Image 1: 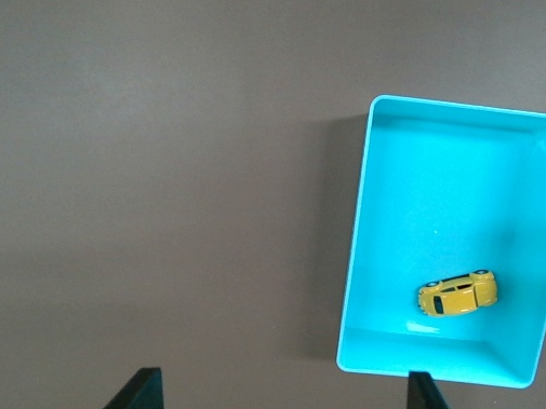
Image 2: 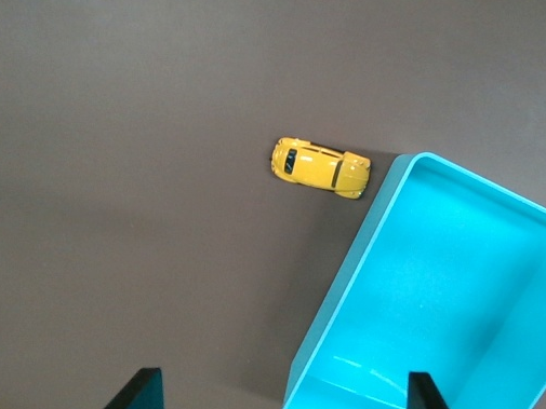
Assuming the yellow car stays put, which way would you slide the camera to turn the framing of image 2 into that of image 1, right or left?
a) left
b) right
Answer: a
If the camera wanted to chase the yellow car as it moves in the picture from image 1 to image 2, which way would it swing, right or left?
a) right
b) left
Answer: b
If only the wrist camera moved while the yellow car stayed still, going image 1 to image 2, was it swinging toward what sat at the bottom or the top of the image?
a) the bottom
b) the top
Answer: a
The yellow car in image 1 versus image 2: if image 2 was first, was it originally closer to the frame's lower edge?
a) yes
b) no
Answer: b
